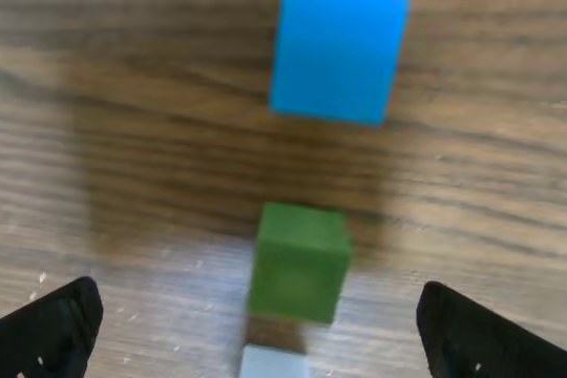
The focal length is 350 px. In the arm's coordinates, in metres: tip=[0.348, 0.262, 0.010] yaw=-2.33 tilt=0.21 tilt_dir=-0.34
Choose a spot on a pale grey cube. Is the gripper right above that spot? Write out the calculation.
Pale grey cube: pixel (274, 361)
Spot straight below the gripper: (257, 298)
Error right in the image ≈ 0.005 m
Error up in the image ≈ -0.042 m
Image right, in the arm's axes = (cos(yaw), sin(yaw)) = (cos(-2.33), sin(-2.33)) = (-0.688, -0.725)
Image up, in the arm's axes = (-sin(yaw), cos(yaw)) = (0.725, -0.688)
Move = error right × image right + error up × image up = 0.005 × (-0.688, -0.725) + (-0.042) × (0.725, -0.688) = (-0.034, 0.025) m
New position = tip + move = (0.348, 0.262) + (-0.034, 0.025) = (0.314, 0.287) m
Length of the move = √((-0.034)² + 0.025²) = 0.042 m
Lined up (within 0.02 m)? 0.042 ≥ 0.02, so no
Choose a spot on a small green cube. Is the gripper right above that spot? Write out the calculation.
Small green cube: pixel (297, 261)
Spot straight below the gripper: (257, 298)
Error right in the image ≈ 0.010 m
Error up in the image ≈ 0.014 m
Image right, in the arm's axes = (cos(yaw), sin(yaw)) = (cos(-2.33), sin(-2.33)) = (-0.688, -0.725)
Image up, in the arm's axes = (-sin(yaw), cos(yaw)) = (0.725, -0.688)
Move = error right × image right + error up × image up = 0.010 × (-0.688, -0.725) + 0.014 × (0.725, -0.688) = (0.003, -0.017) m
New position = tip + move = (0.348, 0.262) + (0.003, -0.017) = (0.351, 0.245) m
Length of the move = √(0.003² + (-0.017)²) = 0.017 m
Lined up (within 0.02 m)? 0.017 < 0.02, so yes
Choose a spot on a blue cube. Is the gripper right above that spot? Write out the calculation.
Blue cube: pixel (339, 53)
Spot straight below the gripper: (257, 298)
Error right in the image ≈ 0.017 m
Error up in the image ≈ 0.065 m
Image right, in the arm's axes = (cos(yaw), sin(yaw)) = (cos(-2.33), sin(-2.33)) = (-0.688, -0.725)
Image up, in the arm's axes = (-sin(yaw), cos(yaw)) = (0.725, -0.688)
Move = error right × image right + error up × image up = 0.017 × (-0.688, -0.725) + 0.065 × (0.725, -0.688) = (0.035, -0.057) m
New position = tip + move = (0.348, 0.262) + (0.035, -0.057) = (0.383, 0.205) m
Length of the move = √(0.035² + (-0.057)²) = 0.067 m
Lined up (within 0.02 m)? 0.067 ≥ 0.02, so no
